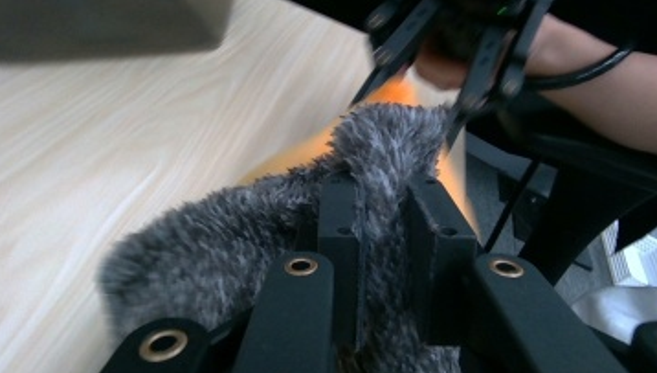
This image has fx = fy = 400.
Is the surface at [430, 96] or is the surface at [15, 65] the farther one from the camera?
Answer:
surface at [430, 96]
Along the viewing direction, how far away is the surface at [15, 339] in metres?
Answer:
0.182
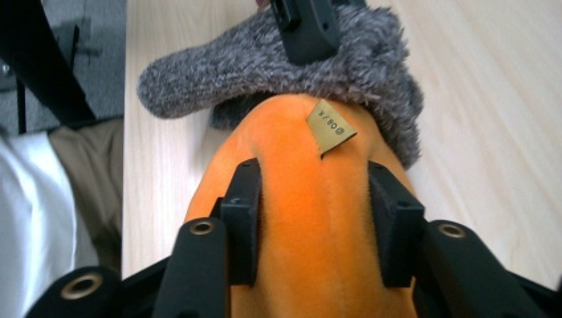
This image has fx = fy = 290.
Is the surface at [98, 176] or is the surface at [168, 223] the farther one from the camera?
Answer:
surface at [98, 176]
Along the viewing direction, how far away is the surface at [292, 231] in metres?
Answer:
0.072
